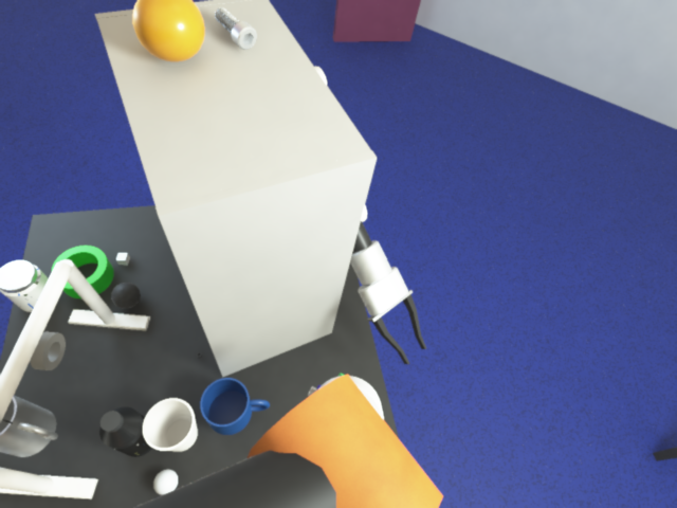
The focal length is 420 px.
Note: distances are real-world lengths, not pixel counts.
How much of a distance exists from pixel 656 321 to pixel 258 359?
226.2 centimetres

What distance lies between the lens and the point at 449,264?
2.248 m

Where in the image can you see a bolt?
(237,29)

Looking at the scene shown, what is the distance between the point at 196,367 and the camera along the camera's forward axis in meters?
0.877

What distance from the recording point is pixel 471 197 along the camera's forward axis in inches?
99.62

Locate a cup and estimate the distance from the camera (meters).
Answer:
(170, 425), 0.807 meters

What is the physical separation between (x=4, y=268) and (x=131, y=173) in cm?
164.5

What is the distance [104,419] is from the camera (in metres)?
0.660

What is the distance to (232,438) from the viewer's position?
0.812 metres

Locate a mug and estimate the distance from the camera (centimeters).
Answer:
(229, 405), 84.0 centimeters

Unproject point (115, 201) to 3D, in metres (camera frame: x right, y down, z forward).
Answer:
(-1.180, -0.277, 2.224)

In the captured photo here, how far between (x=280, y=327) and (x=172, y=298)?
314mm

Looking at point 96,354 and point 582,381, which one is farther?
point 582,381

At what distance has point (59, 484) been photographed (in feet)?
2.400

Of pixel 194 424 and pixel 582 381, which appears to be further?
pixel 582 381

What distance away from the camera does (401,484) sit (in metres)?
0.290

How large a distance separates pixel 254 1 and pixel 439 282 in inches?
68.72

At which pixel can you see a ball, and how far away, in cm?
[126, 295], 89.0 cm

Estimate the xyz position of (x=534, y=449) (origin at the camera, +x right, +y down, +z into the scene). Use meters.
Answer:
(0.832, 0.828, 1.781)

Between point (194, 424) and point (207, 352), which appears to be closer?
point (194, 424)

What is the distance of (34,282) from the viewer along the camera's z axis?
84.6 centimetres
